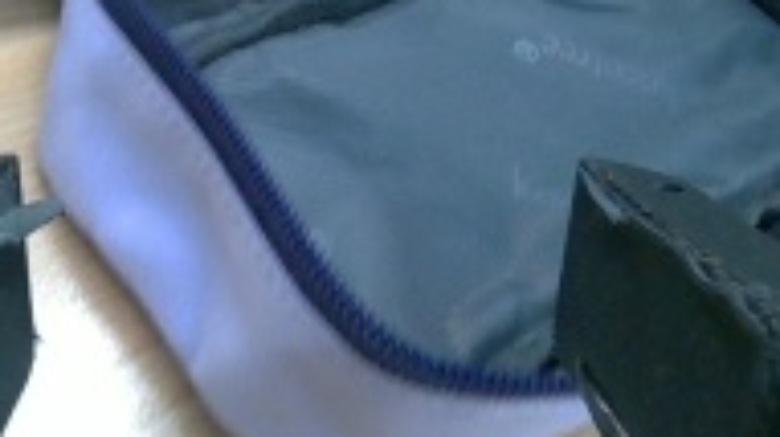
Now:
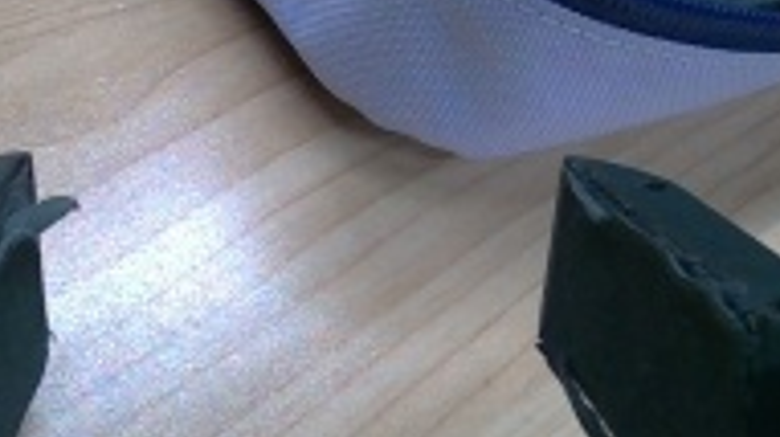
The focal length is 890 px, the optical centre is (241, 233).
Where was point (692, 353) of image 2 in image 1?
on the gripper
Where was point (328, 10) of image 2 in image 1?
[216, 348]
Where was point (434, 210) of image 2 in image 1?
out of view
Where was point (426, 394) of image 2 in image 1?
out of view
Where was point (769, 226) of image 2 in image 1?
out of view
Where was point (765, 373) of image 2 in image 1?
on the gripper
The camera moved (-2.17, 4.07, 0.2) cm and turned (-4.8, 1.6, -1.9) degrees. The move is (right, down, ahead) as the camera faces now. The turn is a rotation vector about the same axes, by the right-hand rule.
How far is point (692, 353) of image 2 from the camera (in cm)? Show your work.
Match in image 1: it moves with the camera, so can't triangulate
Depth ≈ 7.8 cm
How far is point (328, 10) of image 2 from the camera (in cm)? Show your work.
Match in image 1: (216, 348)
Lens distortion: small
With the camera's turn undone = (216, 348) rotated by (4.8, -1.6, 1.9) degrees = (189, 272)
Disparity in y = 272 − 10 = 262 px
Pixels from centre = 272 − 233 = 39 px
Depth = (focal length × move down − pixels from centre × move ahead) ÷ disparity = (890 × 4.07 − 39 × 0.2) ÷ 262 = (3622.3 − 7.8) ÷ 262 = 3614.5 ÷ 262 = 13.8 cm
